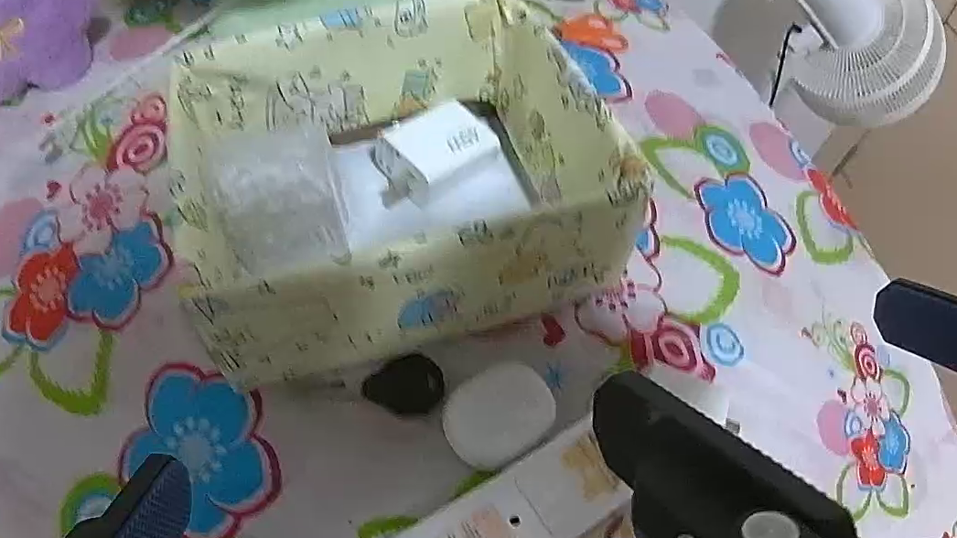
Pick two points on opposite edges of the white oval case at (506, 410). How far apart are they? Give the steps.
True size ≈ 5.5 cm
Endpoints: (449, 445), (547, 386)
Size in the image = √((547 − 449)² + (445 − 386)²) = 114 px
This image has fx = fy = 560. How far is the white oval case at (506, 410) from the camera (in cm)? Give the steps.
Distance = focal length × true size ÷ size in the image = 560 × 5.5 ÷ 114 = 27.0 cm
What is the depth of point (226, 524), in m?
0.243
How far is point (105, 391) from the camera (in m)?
0.270
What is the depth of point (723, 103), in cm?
39.6
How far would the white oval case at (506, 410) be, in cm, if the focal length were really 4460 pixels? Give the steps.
Distance = focal length × true size ÷ size in the image = 4460 × 5.5 ÷ 114 = 215.2 cm
